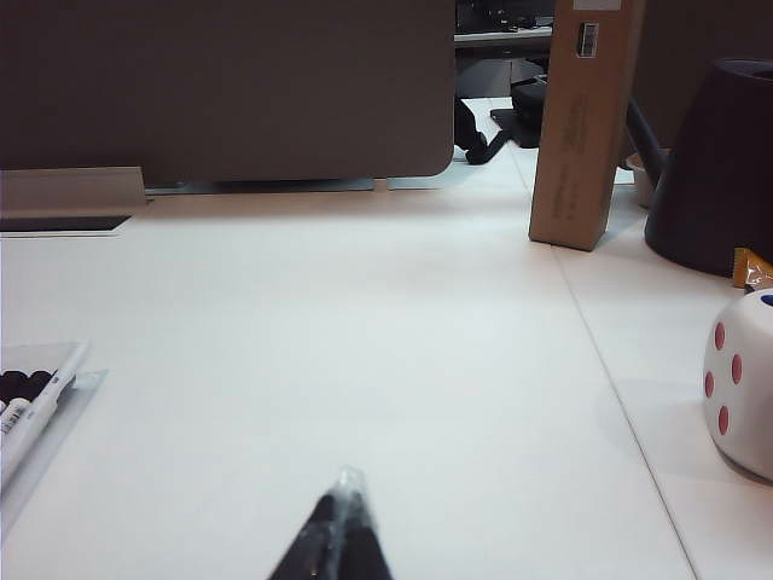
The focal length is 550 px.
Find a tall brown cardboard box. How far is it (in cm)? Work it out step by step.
Location: (582, 127)
Edge pixels: (543, 117), (625, 127)
Span in pixels = sqrt((625 - 543)**2 + (127 - 117)**2) = 83 px
True span ~ 7.8 cm
Depth = focal length * true span / span in pixels = 550 * 7.8 / 83 = 51.7 cm
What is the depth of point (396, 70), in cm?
67.6
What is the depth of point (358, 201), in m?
0.747
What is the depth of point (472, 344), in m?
0.424
